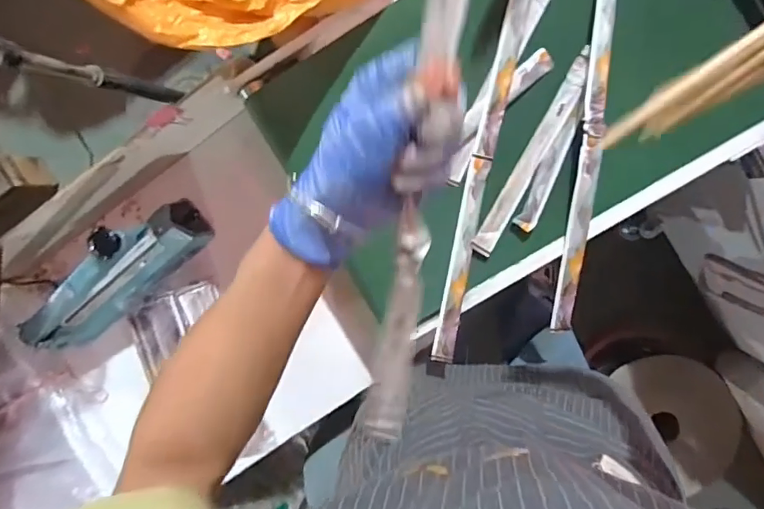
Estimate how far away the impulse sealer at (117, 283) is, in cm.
73.7
